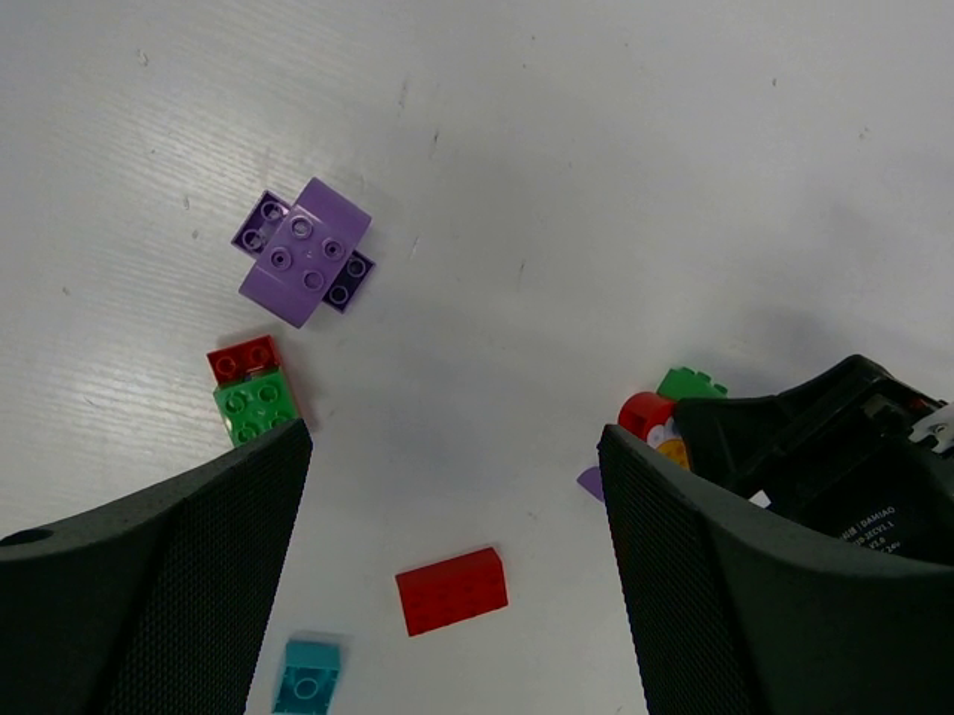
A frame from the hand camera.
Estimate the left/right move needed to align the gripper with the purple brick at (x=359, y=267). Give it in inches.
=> 2.2 in to the left
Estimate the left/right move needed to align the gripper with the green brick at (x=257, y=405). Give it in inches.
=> 3.9 in to the left
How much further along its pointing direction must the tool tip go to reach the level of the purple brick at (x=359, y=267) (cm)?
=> About 14.7 cm
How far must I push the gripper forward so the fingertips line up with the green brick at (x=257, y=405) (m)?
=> About 0.079 m
